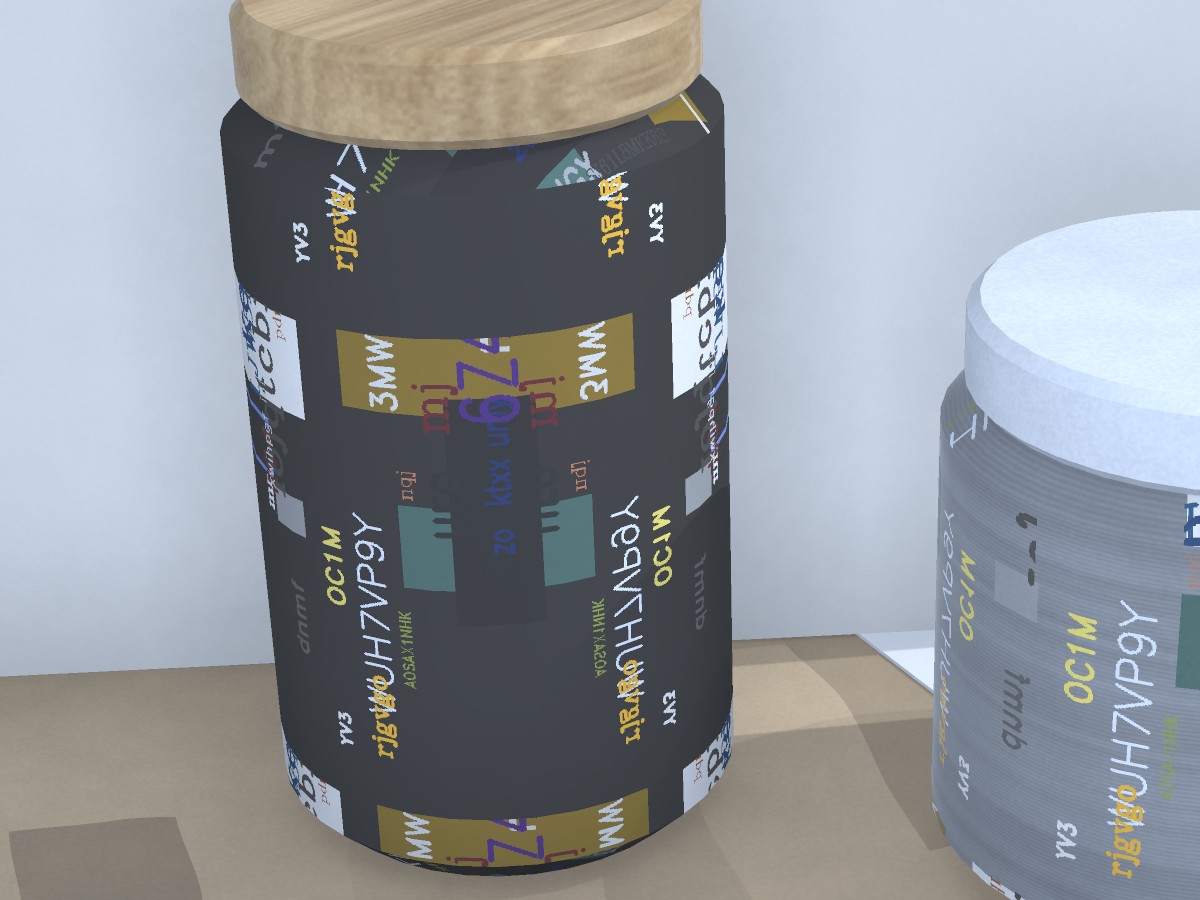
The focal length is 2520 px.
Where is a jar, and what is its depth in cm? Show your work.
Position in the image: (488, 416)
Edge pixels: (252, 439), (728, 432)
Size in the image = sqrt((728 - 252)**2 + (439 - 432)**2) = 476 px
True size ~ 7.5 cm
Depth = focal length * true size / size in the image = 2520 * 7.5 / 476 = 39.7 cm
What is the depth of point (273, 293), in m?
0.38
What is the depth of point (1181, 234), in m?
0.40
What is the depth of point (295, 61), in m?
0.36
